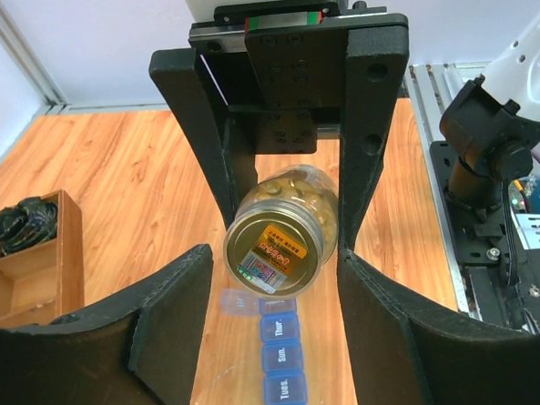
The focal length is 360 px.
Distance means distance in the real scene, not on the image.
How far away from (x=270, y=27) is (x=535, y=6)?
0.643 meters

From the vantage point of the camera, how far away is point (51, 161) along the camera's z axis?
1.992ft

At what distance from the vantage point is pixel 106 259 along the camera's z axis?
460 mm

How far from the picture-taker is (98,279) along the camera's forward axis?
0.442 m

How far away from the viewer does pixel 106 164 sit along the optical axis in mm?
583

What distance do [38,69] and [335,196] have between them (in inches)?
30.83

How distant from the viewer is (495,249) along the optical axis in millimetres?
384

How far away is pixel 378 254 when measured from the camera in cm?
41.5

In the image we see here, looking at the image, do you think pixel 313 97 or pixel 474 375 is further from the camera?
pixel 313 97

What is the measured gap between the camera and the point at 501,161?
33.2 cm

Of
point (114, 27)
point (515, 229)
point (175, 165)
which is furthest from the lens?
point (114, 27)

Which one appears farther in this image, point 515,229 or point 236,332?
point 515,229

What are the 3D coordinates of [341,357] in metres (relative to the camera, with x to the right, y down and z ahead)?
(0.070, 0.153, 0.348)

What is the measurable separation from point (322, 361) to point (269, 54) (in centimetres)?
30.2

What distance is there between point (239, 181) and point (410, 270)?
0.289 meters

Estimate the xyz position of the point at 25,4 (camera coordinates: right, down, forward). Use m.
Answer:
(-0.435, -0.352, 0.630)

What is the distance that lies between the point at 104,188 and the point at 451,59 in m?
0.633

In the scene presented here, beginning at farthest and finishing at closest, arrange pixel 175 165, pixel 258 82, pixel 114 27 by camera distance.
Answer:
1. pixel 114 27
2. pixel 175 165
3. pixel 258 82

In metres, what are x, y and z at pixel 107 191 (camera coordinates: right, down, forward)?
(-0.248, -0.017, 0.542)

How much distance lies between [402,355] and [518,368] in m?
0.029

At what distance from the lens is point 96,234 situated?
490mm

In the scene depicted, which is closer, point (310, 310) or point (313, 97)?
point (313, 97)

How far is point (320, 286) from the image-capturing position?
39.9cm
